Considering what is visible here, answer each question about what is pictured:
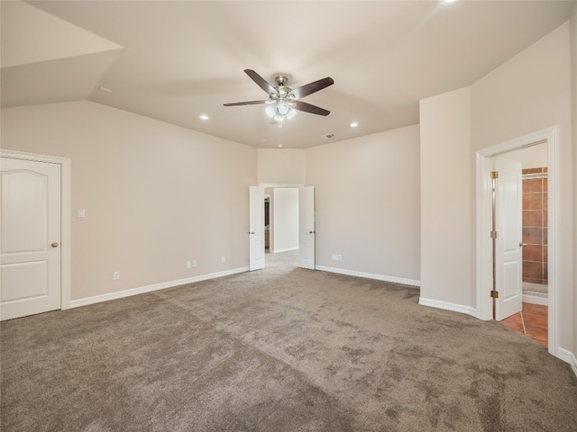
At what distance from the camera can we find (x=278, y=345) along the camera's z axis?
2.66 meters

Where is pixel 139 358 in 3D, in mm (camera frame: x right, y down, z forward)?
(-1459, 1397, 2432)

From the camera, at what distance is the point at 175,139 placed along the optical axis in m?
4.93

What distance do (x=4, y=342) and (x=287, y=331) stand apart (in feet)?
10.2

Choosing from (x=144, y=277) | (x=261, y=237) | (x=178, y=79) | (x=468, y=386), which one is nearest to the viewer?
(x=468, y=386)

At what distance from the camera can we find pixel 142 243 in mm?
4469

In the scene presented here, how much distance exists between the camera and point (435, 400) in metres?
1.85

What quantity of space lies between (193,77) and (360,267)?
4.78 meters

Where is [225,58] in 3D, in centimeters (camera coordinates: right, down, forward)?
(-69, -175, 275)

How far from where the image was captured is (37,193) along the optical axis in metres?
3.50

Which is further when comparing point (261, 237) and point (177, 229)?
point (261, 237)

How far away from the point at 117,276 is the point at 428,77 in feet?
18.1

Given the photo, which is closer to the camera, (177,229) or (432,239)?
(432,239)

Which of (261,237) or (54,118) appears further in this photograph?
(261,237)

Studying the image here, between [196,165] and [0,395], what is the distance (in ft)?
13.7

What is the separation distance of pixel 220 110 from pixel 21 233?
10.8 feet

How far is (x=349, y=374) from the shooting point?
214 cm

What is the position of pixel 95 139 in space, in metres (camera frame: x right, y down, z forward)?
(-3.07, -1.23, 3.95)

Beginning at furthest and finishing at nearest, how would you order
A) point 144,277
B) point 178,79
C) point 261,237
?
point 261,237
point 144,277
point 178,79

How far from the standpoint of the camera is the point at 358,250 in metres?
5.68

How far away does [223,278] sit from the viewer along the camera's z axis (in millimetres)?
5492

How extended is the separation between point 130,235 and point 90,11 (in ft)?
10.5

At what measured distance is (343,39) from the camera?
2461mm
